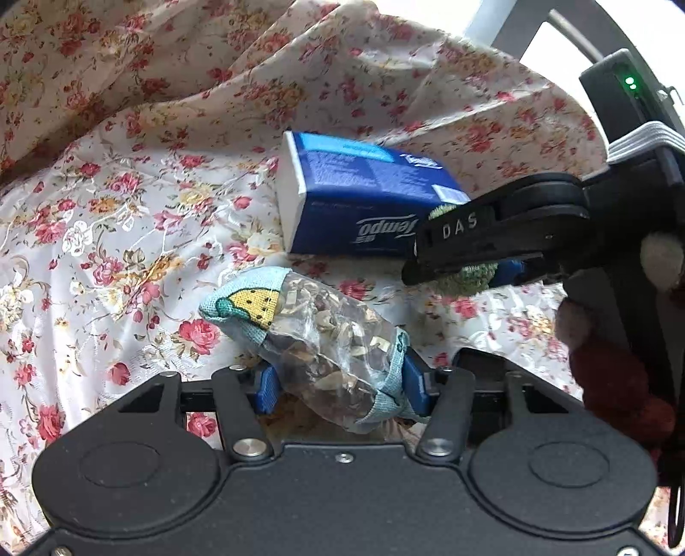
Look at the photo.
[request] How do the tissue pack at (363,200) and the point at (439,152) compare, which is closer to the camera?
[reply] the tissue pack at (363,200)
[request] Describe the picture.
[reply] A black gripper holds a small clear-sided pouch with light blue trim above a floral cloth, with a blue Tempo box behind it and another black gripping device at the right.
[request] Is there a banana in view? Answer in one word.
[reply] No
[request] Need the farther of the floral cloth at (128,222) and the point at (506,300) from the camera.
[reply] the point at (506,300)
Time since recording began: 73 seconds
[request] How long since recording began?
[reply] 73 seconds
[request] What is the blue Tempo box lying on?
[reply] The blue Tempo box is lying on a floral cloth.
[request] Please tell me whether the point at (239,314) or the point at (473,276) is farther from the camera.
[reply] the point at (473,276)
